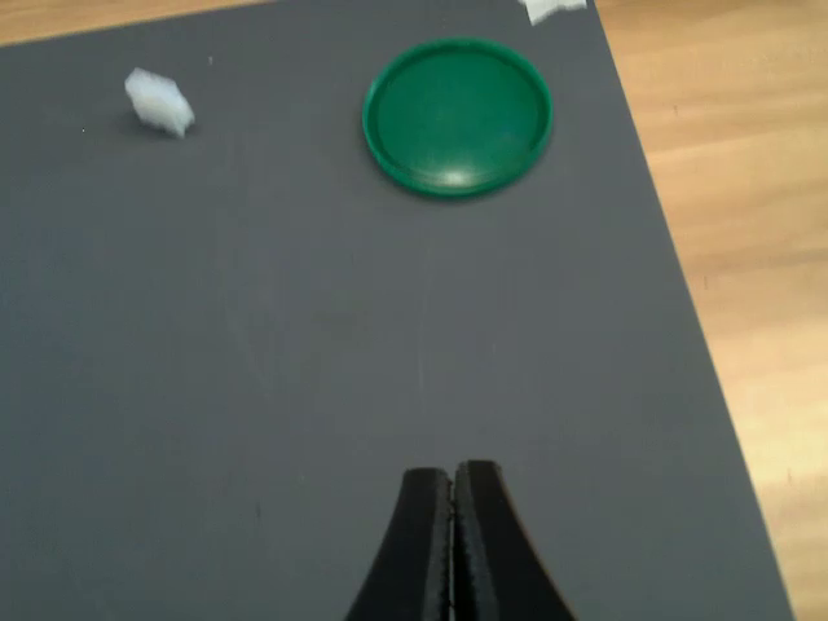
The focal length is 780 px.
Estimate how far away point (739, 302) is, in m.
0.325
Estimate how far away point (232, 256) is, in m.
0.350
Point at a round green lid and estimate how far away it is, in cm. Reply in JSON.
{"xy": [456, 114], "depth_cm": 37.3}
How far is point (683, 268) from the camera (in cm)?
33.3
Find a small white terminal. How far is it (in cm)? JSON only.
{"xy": [159, 101], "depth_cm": 36.6}
